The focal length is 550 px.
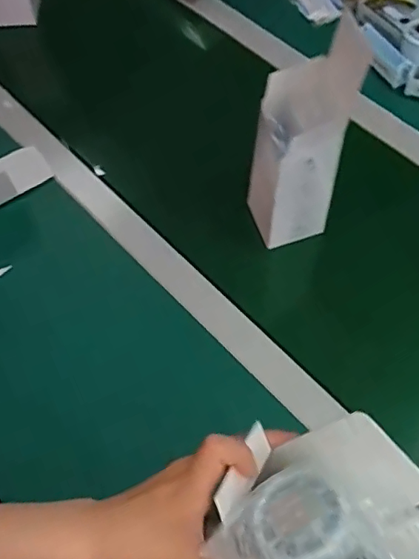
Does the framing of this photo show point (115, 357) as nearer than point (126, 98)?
Yes

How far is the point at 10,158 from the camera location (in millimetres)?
713

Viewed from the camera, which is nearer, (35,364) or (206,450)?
(206,450)

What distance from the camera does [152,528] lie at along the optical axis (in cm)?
33.8

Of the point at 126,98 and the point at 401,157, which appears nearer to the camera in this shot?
the point at 401,157

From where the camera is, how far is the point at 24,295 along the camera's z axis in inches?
25.12

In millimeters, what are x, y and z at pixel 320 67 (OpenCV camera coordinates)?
(102, -194, 508)

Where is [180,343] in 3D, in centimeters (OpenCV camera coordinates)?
(-3.7, 8.1, 70.1)

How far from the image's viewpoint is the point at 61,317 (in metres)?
0.637

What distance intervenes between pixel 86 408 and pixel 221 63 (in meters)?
0.996

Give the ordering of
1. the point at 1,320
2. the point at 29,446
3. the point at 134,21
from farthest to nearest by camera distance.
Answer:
1. the point at 134,21
2. the point at 29,446
3. the point at 1,320

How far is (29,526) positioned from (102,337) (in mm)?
328

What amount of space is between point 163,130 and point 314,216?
1.033 m

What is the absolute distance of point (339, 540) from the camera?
292 millimetres

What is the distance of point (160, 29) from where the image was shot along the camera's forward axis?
122.7cm

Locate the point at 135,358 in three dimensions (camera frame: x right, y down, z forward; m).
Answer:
(-0.092, 0.099, 0.694)

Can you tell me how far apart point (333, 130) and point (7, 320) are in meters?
0.406

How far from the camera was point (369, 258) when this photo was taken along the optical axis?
2.443ft

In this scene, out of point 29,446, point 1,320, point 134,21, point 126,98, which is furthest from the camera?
point 126,98

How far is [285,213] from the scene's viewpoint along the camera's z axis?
0.597 m

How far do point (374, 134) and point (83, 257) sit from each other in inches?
14.67

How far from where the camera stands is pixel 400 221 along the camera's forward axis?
2.341ft

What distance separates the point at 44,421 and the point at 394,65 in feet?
2.120
